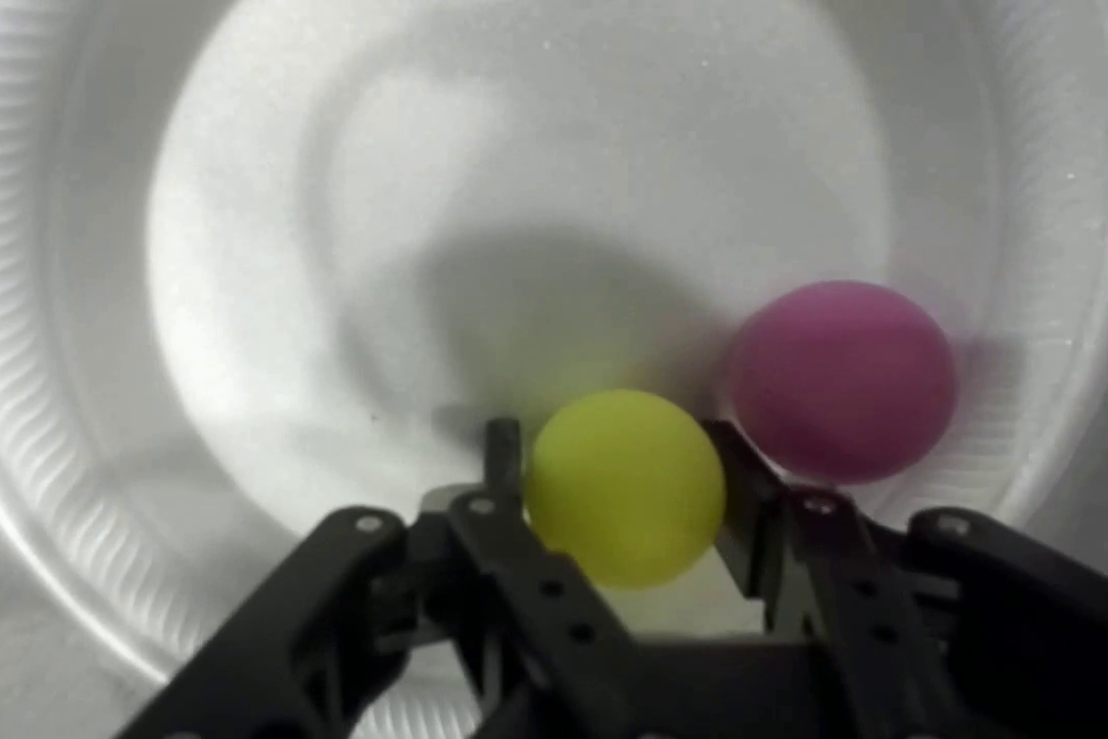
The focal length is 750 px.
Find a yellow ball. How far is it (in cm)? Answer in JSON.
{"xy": [625, 494], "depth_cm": 14.6}
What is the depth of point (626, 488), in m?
0.15
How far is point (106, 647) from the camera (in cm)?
15.2
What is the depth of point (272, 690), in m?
0.09
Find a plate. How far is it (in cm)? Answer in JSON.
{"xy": [247, 308], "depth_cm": 15.6}
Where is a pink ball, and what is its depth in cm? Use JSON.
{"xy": [842, 383], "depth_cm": 14.8}
